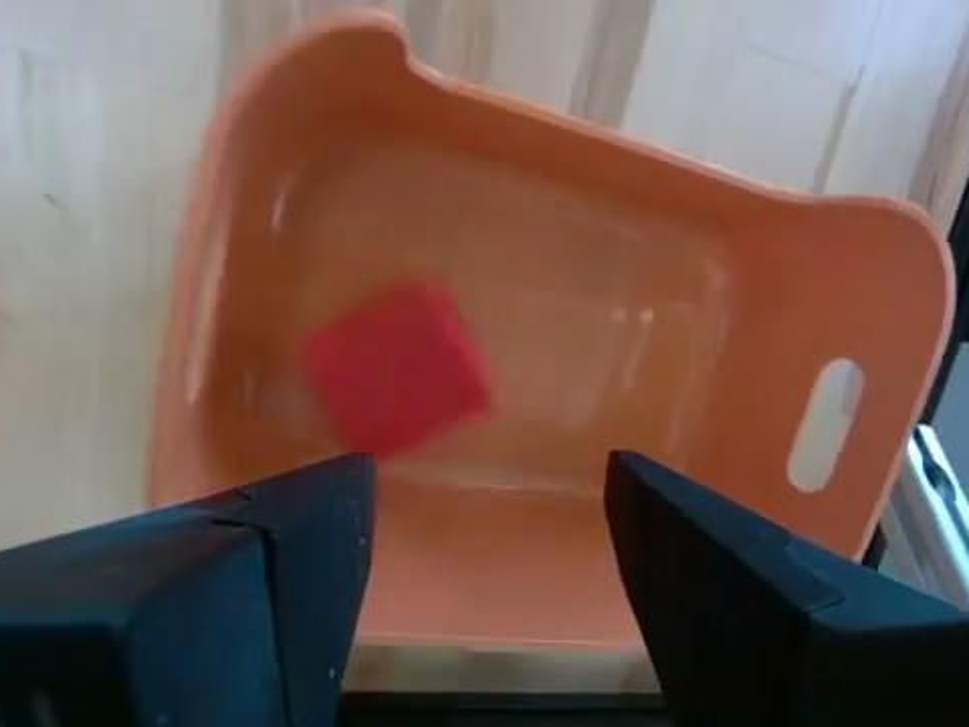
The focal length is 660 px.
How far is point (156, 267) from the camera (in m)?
0.16
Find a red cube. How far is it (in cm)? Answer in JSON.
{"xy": [400, 364], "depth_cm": 16.7}
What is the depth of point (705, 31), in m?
0.18
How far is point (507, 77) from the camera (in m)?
0.17
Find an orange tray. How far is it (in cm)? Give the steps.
Location: (830, 285)
Endpoints: (435, 642), (615, 133)
Size in pixels = sqrt((615 - 435)^2 + (642 - 133)^2) = 540 px
True size ≈ 11.9 cm
Distance from the camera = focal length * true size / size in pixels = 660 * 11.9 / 540 = 14.5 cm
